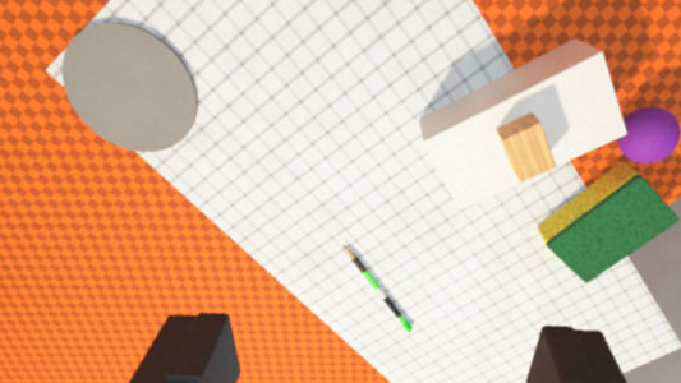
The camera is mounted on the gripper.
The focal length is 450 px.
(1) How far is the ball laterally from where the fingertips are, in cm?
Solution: right by 18.4 centimetres
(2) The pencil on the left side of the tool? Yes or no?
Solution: yes
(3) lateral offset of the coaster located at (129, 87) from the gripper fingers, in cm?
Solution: left by 20.3 centimetres
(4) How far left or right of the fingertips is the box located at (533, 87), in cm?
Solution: right by 9.1 centimetres
